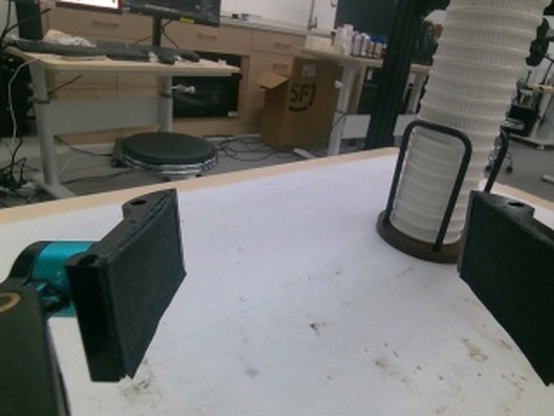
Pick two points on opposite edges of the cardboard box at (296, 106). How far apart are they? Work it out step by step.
Physical span: about 60.6 cm
Endpoints: (295, 145), (299, 57)
Span in pixels = sqrt((299 - 295)^2 + (145 - 57)^2) = 88 px
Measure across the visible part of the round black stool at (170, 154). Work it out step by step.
Physical span: about 31.2 cm
Endpoints: (117, 147), (216, 161)
Span in pixels = sqrt((216 - 117)^2 + (161 - 147)^2) = 100 px
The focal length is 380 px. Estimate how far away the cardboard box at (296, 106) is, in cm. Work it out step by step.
Distance from the camera = focal length * physical span / span in pixels = 380 * 60.6 / 88 = 261.7 cm
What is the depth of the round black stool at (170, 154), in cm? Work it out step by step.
Distance from the camera = focal length * physical span / span in pixels = 380 * 31.2 / 100 = 118.6 cm
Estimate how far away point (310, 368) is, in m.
0.231
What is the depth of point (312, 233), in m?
0.393
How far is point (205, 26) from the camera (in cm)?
246.8
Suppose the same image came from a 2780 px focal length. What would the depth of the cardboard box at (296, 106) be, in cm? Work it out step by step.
Distance from the camera = focal length * physical span / span in pixels = 2780 * 60.6 / 88 = 1914.4 cm
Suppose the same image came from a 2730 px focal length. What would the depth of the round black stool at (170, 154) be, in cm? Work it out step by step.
Distance from the camera = focal length * physical span / span in pixels = 2730 * 31.2 / 100 = 851.8 cm
